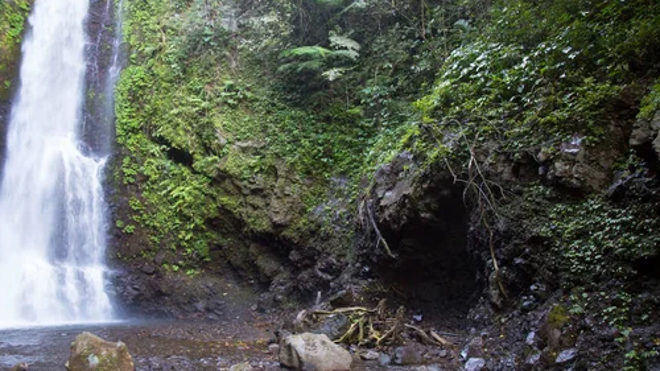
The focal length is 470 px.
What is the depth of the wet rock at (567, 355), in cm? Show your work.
Edge pixels: (555, 359), (577, 352)
True span ≈ 27.1 cm
Span in pixels = √((577 − 555)² + (359 − 352)²) = 23 px
Depth = focal length × true span ÷ span in pixels = 470 × 27.1 ÷ 23 = 553.8 cm
